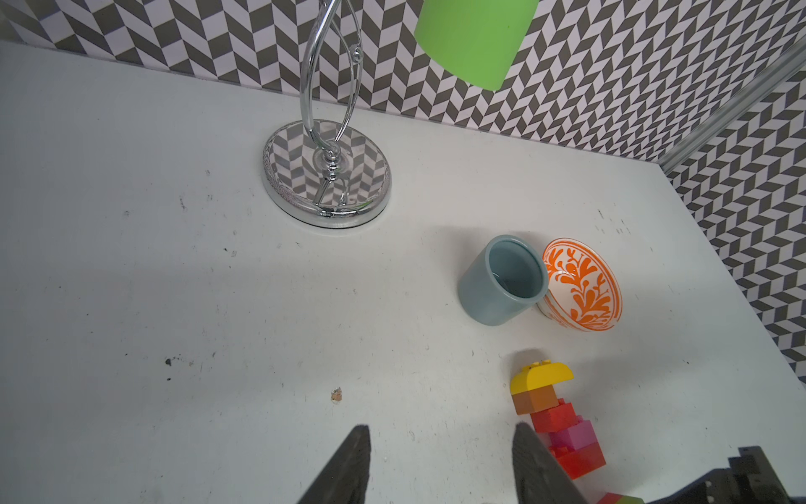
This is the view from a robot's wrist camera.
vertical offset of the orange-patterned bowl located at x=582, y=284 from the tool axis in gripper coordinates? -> 9.8 cm down
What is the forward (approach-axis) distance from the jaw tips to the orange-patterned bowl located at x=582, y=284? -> 27.2 cm
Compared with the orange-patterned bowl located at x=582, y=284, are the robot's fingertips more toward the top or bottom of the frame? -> Bottom
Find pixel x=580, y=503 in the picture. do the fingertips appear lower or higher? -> Higher
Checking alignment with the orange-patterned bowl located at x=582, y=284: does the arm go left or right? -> Right
